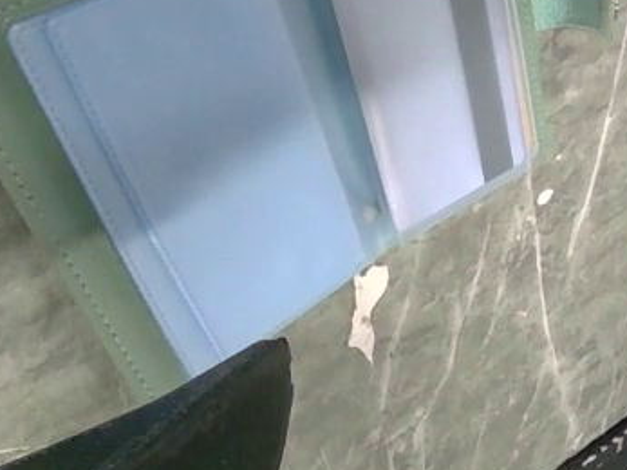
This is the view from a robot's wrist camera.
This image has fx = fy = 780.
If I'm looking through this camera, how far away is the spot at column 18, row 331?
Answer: Roughly 19.9cm
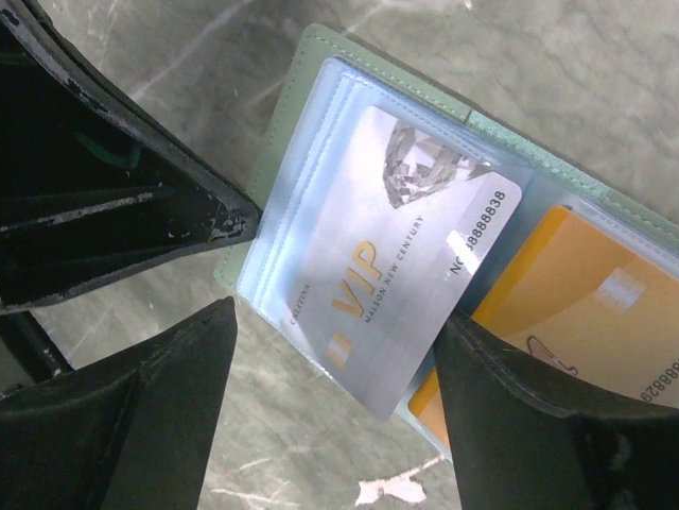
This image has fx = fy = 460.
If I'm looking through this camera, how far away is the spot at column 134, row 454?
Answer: Roughly 8.2cm
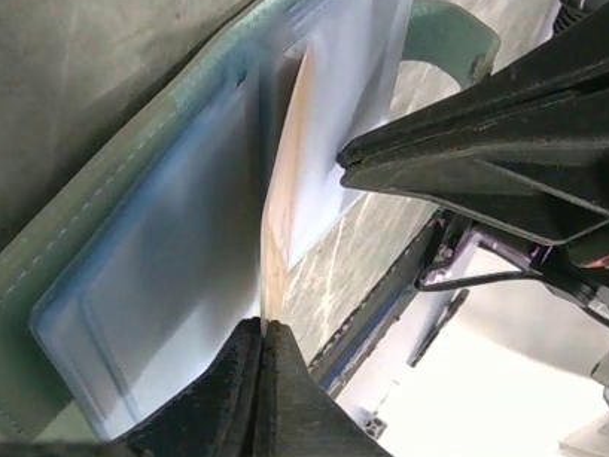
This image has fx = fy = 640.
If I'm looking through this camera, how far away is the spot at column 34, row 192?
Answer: Roughly 10.6cm
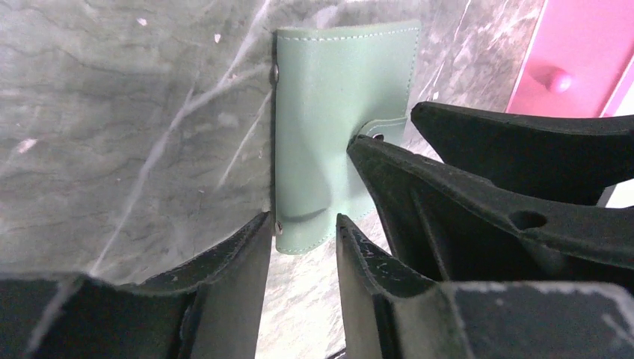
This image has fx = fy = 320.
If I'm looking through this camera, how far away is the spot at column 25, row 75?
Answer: Roughly 7.9cm
